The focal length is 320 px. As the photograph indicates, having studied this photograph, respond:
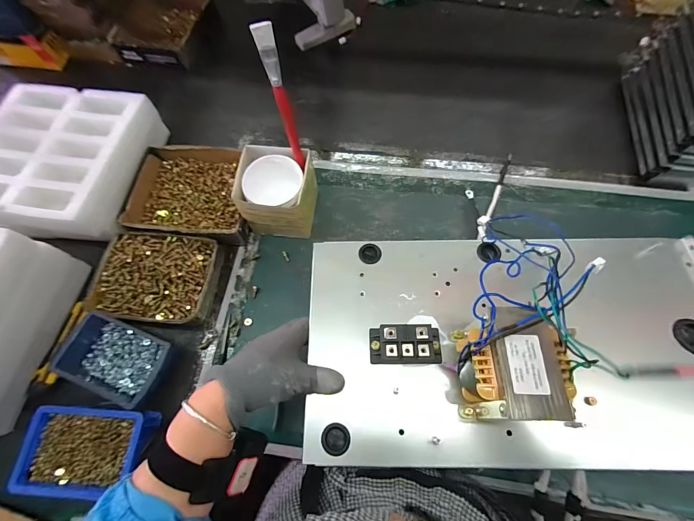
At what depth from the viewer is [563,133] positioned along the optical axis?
24.64 inches

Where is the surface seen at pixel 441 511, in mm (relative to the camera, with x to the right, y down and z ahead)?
(92, 244, 314)

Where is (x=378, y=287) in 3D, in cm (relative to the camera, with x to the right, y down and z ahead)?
(4.0, 3.4, 40.5)

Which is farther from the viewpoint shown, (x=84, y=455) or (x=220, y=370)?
(x=84, y=455)

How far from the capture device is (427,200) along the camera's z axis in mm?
590

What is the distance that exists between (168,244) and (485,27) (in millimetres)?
768

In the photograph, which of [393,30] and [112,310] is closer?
[112,310]

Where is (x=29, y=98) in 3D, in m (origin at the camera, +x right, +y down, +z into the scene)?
(-0.598, -0.305, 0.606)

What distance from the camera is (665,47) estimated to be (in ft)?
1.826

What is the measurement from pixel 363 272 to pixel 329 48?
2.005 feet

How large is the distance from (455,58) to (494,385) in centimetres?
70.8

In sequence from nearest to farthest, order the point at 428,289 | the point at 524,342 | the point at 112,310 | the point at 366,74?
the point at 524,342
the point at 428,289
the point at 112,310
the point at 366,74

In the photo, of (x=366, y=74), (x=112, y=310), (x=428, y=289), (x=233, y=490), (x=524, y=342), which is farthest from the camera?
(x=366, y=74)

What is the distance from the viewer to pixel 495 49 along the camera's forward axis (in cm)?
68.0

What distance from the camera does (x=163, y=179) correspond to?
23.78 inches

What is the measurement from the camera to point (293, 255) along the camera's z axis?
55.7cm

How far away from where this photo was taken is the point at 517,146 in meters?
0.628

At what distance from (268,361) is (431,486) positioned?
214 millimetres

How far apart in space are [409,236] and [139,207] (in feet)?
1.575

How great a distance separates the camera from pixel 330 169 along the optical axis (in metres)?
0.619

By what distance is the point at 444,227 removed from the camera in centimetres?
56.6

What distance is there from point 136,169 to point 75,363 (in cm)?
32.4

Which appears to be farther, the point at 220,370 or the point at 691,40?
the point at 691,40
